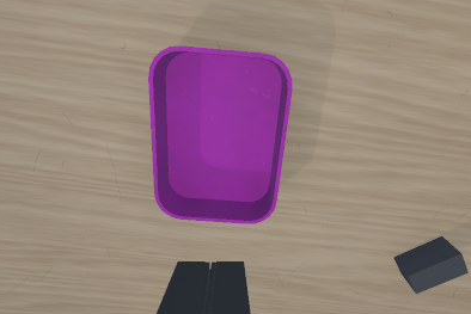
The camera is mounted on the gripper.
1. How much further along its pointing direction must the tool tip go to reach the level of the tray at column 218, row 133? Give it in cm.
15.5 centimetres
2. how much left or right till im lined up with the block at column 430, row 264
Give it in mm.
right: 176 millimetres
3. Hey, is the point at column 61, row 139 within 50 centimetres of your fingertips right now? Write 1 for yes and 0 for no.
1
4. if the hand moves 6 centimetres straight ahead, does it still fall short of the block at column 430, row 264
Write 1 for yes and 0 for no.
1
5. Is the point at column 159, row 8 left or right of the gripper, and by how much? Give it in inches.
left: 1.7 inches
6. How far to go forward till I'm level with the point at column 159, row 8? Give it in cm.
16.0 centimetres
